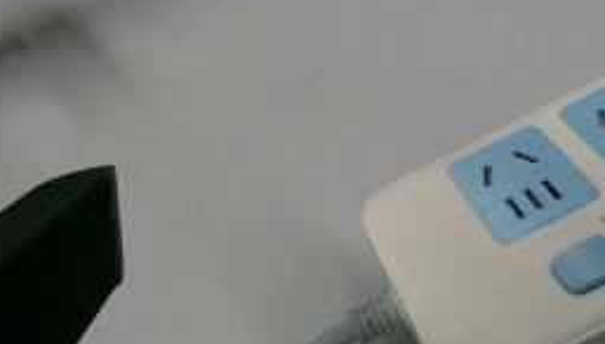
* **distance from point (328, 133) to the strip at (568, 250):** 122 millimetres
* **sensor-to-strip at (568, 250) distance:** 143 millimetres
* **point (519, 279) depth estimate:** 144 millimetres
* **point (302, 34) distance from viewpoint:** 289 millimetres
